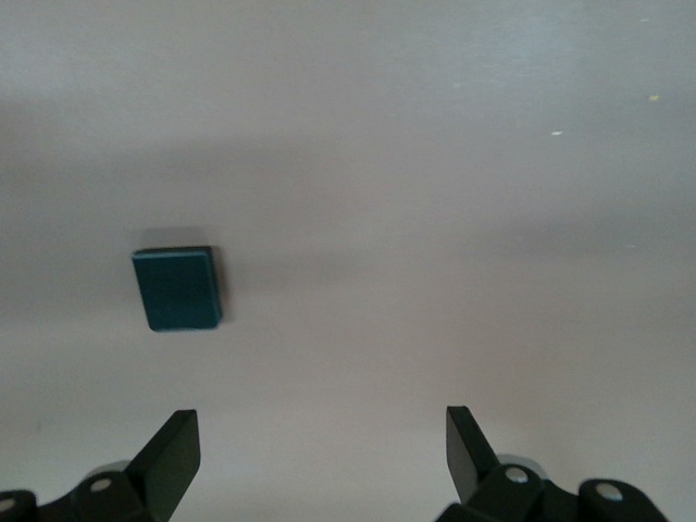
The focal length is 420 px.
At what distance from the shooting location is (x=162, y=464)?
0.394 feet

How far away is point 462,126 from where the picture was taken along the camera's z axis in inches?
14.24

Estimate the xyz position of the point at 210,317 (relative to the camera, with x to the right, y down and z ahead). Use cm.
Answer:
(-13.6, 5.3, 40.8)

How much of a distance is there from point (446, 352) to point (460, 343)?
0.060ft

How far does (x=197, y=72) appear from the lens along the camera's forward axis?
34.5cm

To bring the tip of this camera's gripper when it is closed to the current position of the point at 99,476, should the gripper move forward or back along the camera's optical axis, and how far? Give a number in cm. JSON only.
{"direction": "back", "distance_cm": 5.9}

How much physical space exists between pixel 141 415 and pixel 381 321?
0.291 meters

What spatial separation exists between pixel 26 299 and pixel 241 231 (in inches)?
9.18

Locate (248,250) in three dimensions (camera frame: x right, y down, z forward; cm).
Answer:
(-9.7, -1.1, 40.1)

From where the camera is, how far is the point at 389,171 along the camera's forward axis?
37.5 cm

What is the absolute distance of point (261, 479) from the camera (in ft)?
1.654

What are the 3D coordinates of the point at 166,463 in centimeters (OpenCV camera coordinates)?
(-5.4, 6.0, 12.3)

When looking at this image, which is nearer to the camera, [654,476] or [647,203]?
[647,203]

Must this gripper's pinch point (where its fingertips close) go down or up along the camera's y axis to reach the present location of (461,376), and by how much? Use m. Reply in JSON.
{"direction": "down", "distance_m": 0.063}

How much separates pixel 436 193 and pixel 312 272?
13.9 cm

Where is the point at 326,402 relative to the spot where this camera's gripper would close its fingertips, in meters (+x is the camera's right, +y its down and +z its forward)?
(-0.016, 0.095, 0.301)

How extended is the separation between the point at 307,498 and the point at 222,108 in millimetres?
456

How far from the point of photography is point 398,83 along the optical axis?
0.349m

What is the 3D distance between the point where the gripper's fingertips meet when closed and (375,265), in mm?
252

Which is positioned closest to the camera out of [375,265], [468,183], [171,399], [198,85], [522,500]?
[522,500]

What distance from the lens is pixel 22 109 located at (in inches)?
13.93

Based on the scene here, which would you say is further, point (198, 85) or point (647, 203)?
point (647, 203)

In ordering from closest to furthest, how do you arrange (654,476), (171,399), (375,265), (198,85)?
1. (198,85)
2. (375,265)
3. (171,399)
4. (654,476)

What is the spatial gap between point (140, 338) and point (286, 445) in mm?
202

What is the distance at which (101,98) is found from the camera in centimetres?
35.1

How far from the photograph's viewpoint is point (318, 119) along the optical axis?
35.9cm
